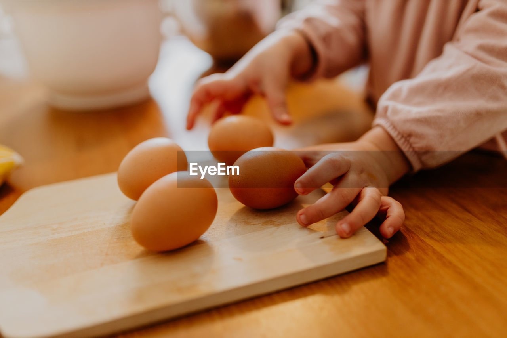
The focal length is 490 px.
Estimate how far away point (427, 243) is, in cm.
30.0
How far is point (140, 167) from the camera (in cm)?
32.8
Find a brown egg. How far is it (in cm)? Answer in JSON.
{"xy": [174, 212], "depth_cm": 28.2}
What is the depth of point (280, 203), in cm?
31.9
